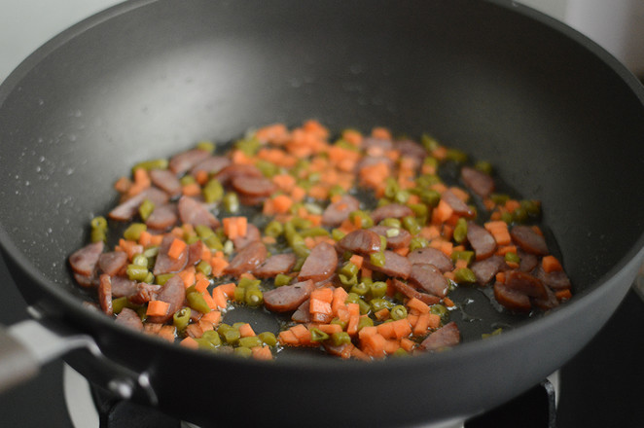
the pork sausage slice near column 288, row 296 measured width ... 1 centimetre
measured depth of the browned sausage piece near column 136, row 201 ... 49 centimetres
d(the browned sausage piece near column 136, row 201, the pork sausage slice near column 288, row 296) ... 10 centimetres
